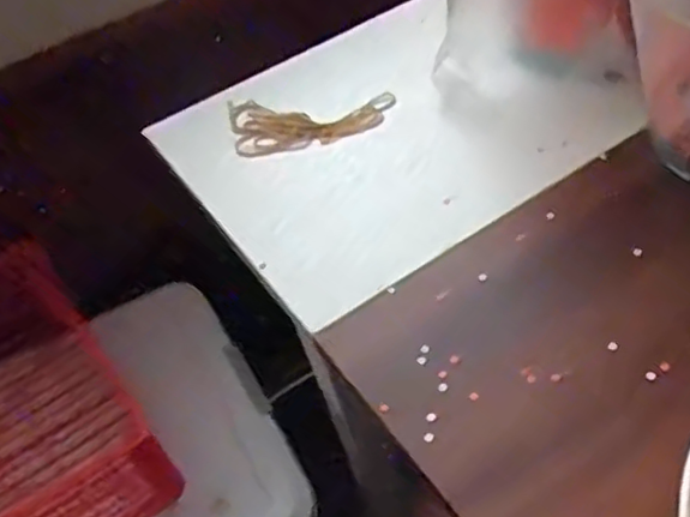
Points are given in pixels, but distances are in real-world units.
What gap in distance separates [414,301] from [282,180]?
173 mm

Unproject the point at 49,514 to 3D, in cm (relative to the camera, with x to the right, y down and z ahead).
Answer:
(-30.0, 26.3, 82.7)

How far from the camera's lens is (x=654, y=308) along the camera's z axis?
46.7cm

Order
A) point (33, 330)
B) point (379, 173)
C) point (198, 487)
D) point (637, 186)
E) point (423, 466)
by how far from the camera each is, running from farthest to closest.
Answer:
point (198, 487), point (33, 330), point (379, 173), point (637, 186), point (423, 466)

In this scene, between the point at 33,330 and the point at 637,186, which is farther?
the point at 33,330

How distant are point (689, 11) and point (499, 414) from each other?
274 millimetres

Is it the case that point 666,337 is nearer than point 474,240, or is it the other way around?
point 666,337

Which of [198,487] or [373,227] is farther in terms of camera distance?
[198,487]

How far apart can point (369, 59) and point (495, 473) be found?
0.425 m

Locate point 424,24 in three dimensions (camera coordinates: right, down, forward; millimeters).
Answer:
(76, -219, 721)

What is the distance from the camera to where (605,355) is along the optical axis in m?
0.458

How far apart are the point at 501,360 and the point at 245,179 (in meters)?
0.263

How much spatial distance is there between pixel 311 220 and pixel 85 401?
34.8 centimetres

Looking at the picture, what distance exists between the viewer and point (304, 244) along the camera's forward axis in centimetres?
57.0

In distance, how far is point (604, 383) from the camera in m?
0.447

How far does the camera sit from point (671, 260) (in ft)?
1.596

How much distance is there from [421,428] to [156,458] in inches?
20.22

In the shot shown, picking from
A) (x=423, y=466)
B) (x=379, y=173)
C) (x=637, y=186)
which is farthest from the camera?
(x=379, y=173)

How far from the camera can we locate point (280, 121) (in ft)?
2.171

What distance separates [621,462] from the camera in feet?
1.362

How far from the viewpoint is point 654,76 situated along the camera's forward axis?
1.633 feet

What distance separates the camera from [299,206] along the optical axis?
59.8cm

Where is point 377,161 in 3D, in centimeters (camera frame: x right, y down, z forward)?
(2.7, -7.8, 61.8)
